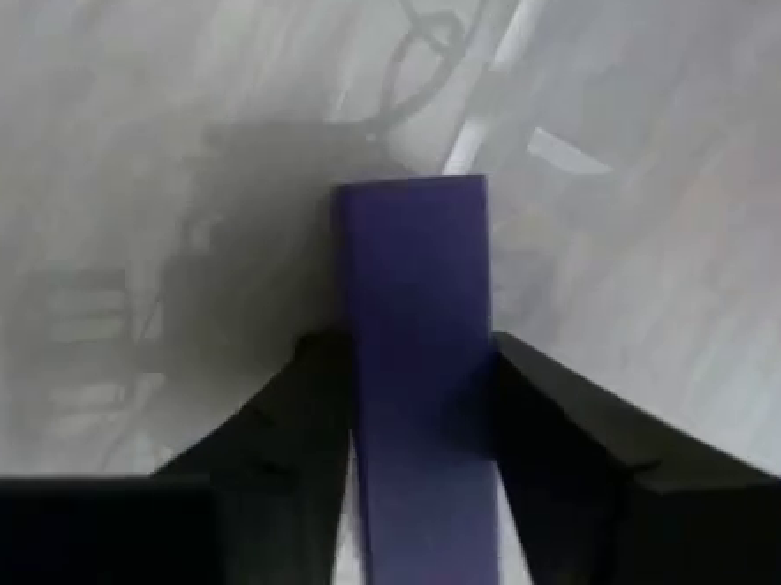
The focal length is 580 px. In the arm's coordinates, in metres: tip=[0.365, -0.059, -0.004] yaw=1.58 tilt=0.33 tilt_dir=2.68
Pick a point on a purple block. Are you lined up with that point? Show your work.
Purple block: at (414, 303)
Spot straight below the gripper: (406, 365)
Gap right in the image ≈ -0.004 m
Gap up in the image ≈ 0.014 m
Image right, in the arm's axes = (cos(yaw), sin(yaw)) = (cos(1.58), sin(1.58)) = (-0.009, 1.000)
Image up, in the arm's axes = (-sin(yaw), cos(yaw)) = (-1.000, -0.009)
Move = gap right × image right + gap up × image up = -0.004 × (-0.009, 1.000) + 0.014 × (-1.000, -0.009) = (-0.014, -0.004) m
New position = tip + move = (0.365, -0.059) + (-0.014, -0.004) = (0.351, -0.063) m
Length of the move = √((-0.014)² + (-0.004)²) = 0.015 m
Lined up (within 0.02 m)? 0.015 < 0.02, so yes
